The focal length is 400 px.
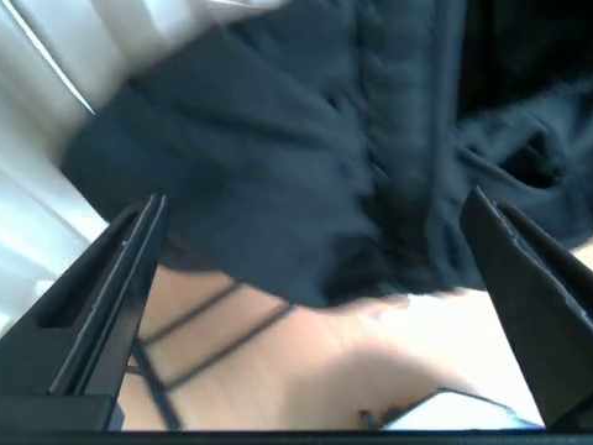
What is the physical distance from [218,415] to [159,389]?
7.90 inches

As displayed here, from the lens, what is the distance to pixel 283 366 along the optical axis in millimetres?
1276

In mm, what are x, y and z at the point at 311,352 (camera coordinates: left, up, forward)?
(-47, -418, 1289)

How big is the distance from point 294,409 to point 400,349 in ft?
1.251

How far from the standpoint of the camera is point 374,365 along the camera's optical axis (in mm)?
1262

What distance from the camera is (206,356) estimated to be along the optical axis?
129.9 centimetres

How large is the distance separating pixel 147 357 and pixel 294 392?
495 mm

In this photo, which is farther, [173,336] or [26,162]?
[173,336]

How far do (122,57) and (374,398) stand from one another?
114.0 centimetres

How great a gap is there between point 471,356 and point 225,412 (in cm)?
78.3

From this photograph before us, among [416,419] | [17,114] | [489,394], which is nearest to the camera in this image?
[17,114]

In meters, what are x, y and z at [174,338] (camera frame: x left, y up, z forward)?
(0.409, -0.386, 1.330)

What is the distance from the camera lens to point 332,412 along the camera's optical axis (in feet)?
3.973

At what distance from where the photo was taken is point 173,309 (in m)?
1.366

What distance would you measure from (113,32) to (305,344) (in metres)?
1.010

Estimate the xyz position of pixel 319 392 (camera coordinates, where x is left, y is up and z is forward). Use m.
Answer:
(-0.068, -0.524, 1.237)

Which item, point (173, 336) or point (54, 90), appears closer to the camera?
point (54, 90)

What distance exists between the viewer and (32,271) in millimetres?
1155

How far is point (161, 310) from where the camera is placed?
1.361m

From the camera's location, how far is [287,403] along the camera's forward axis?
1.228 metres

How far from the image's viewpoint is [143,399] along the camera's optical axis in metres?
1.245

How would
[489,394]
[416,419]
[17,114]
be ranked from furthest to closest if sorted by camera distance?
[489,394] > [416,419] > [17,114]
